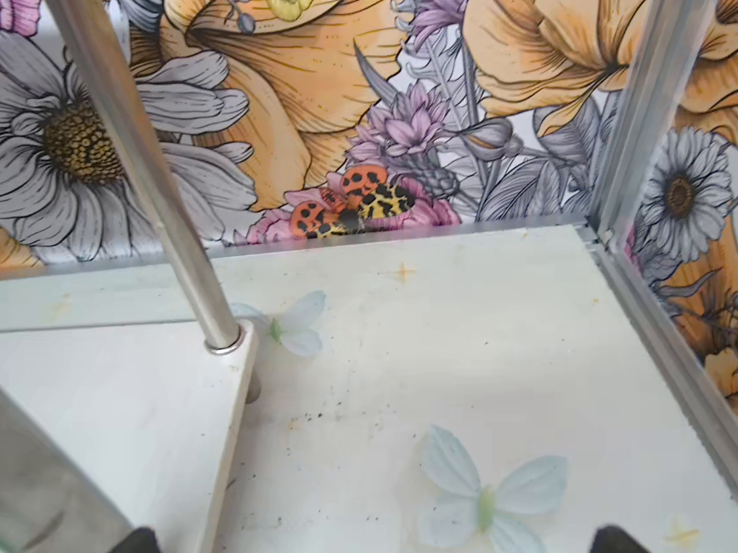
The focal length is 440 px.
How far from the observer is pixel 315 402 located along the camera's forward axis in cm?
37.0

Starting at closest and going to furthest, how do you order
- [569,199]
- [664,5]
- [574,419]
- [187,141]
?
[574,419] → [664,5] → [187,141] → [569,199]

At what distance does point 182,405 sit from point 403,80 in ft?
1.126

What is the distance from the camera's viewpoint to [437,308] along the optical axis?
435 mm

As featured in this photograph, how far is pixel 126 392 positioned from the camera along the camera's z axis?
0.311 meters

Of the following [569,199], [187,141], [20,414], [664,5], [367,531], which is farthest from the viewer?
[569,199]

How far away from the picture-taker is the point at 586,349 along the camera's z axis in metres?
0.387

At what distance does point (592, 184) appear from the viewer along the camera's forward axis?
1.747ft

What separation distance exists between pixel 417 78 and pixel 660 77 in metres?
0.230

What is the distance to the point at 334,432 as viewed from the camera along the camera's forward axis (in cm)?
34.9

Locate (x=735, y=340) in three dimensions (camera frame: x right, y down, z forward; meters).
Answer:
(0.319, 0.053, 0.375)

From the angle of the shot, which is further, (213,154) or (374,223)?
(374,223)

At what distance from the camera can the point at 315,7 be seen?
40.5cm

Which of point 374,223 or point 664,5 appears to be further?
point 374,223

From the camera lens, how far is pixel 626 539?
0.082 metres

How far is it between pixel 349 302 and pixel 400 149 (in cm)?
17.1

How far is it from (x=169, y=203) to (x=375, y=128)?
27.5 cm

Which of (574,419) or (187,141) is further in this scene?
(187,141)

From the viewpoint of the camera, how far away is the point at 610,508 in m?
0.291

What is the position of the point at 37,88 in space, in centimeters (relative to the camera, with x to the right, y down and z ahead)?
(-32.0, -16.9, 43.9)

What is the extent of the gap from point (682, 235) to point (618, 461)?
24.2 centimetres

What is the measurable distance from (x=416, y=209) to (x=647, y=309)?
0.885 feet

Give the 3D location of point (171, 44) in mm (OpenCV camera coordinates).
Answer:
(-182, -199, 420)
